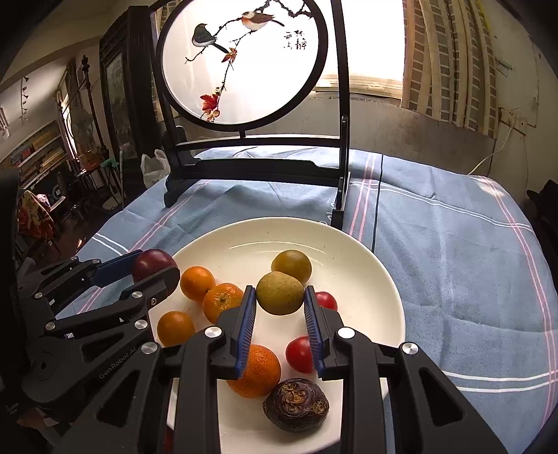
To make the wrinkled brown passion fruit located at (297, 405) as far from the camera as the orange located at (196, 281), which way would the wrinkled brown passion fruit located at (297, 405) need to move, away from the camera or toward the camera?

away from the camera

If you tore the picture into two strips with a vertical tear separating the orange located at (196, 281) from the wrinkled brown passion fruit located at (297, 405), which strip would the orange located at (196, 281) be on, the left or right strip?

left

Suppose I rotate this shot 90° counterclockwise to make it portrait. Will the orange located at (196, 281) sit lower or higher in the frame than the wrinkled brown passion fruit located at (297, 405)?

lower

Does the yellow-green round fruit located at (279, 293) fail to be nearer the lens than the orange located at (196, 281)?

no

